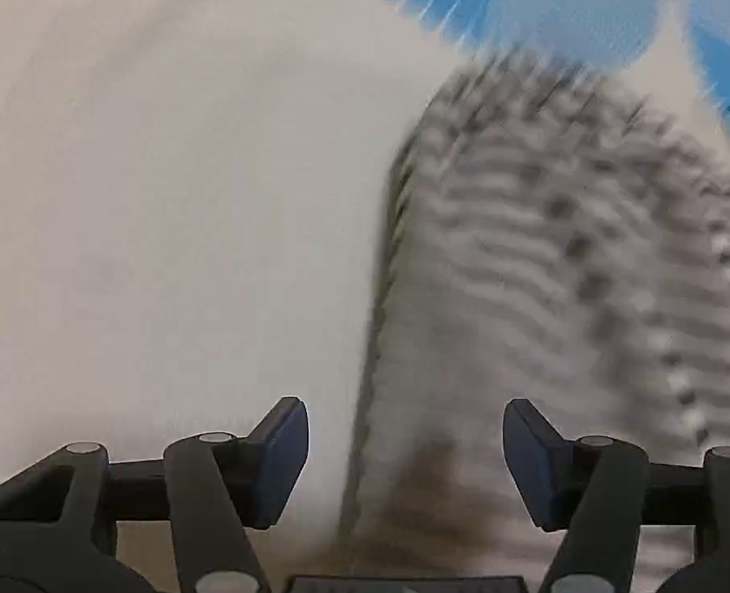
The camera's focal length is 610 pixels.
Does the spot at pixel (108, 42) appear closer to the camera than the spot at pixel (297, 567) in this picture? True or false?

false

